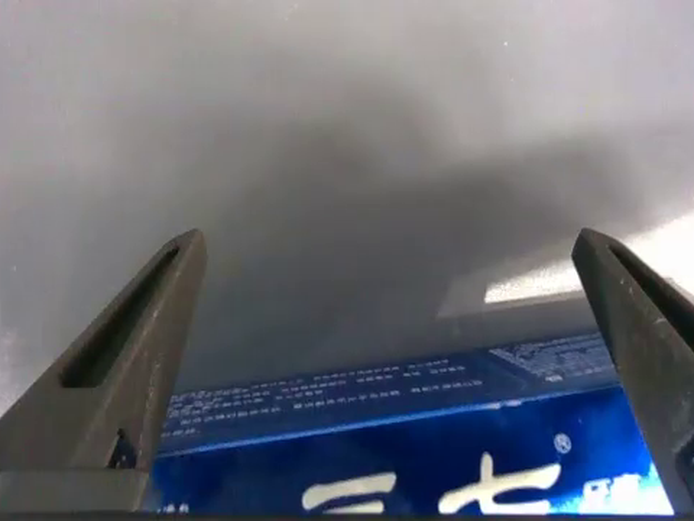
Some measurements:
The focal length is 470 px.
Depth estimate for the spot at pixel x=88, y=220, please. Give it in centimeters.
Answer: 16.4 cm
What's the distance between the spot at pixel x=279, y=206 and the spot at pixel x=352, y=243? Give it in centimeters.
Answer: 2.8 cm
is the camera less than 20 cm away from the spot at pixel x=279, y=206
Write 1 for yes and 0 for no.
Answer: 1
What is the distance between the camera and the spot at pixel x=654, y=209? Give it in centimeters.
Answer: 17.6 cm
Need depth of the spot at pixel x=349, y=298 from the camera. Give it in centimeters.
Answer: 16.5 cm
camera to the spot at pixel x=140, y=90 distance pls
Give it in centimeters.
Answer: 17.0 cm
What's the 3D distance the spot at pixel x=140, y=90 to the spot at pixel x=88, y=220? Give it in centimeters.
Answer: 5.0 cm
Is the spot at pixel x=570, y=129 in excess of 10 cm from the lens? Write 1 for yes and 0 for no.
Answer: 1
